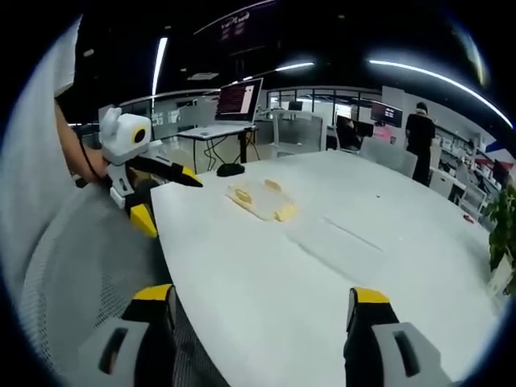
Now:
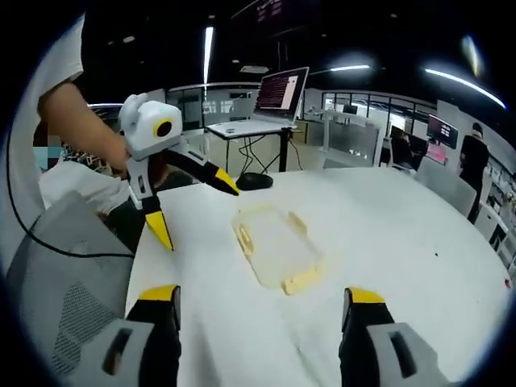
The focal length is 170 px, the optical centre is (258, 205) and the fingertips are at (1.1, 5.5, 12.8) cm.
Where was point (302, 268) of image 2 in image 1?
[284, 207]
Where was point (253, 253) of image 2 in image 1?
[251, 204]
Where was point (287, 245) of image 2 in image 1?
[270, 198]
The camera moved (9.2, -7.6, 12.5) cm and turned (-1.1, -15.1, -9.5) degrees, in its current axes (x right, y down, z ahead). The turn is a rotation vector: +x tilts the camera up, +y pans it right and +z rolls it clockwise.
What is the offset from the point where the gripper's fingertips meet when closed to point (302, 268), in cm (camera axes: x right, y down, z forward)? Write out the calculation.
In image 1: (284, 207)
Lens distortion: too large to triangulate
Depth by eye ~ 23.3 cm
Right of the camera ~ 6.5 cm
Down from the camera ~ 9.2 cm
Offset = (right, down, depth) - fingertips = (6.5, 9.2, 23.3) - (1.1, 5.5, 12.8) = (5.4, 3.7, 10.5) cm
Would closing now pinch that exact spot? no
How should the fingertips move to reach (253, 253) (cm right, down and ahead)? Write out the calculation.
In image 1: (251, 204)
Lens distortion: small
Without the rotation = (251, 204) rotated by (1.1, 15.1, 9.5) degrees = (297, 203)
Shift in y = 203 - 253 = -50 px
Pixels from centre = 203 - 205 = -2 px
Depth = (focal length * move down - pixels from centre * move ahead) / shift = (170 * (-7.6) - (-2) * 12.5) / (-50) = (-1292 - (-25)) / (-50) = -1267 / (-50) = 25.3 cm
Right of the camera = (x - centre x) * depth / focal length = (253 - 258) * 25.3 / 170 = -0.7 cm
Down from the camera = (y - centre y) * depth / focal length = (253 - 205) * 25.3 / 170 = 7.1 cm
Offset = (right, down, depth) - fingertips = (-0.7, 7.1, 25.3) - (1.1, 5.5, 12.8) = (-1.8, 1.6, 12.5) cm
Would closing now pinch that exact spot? no
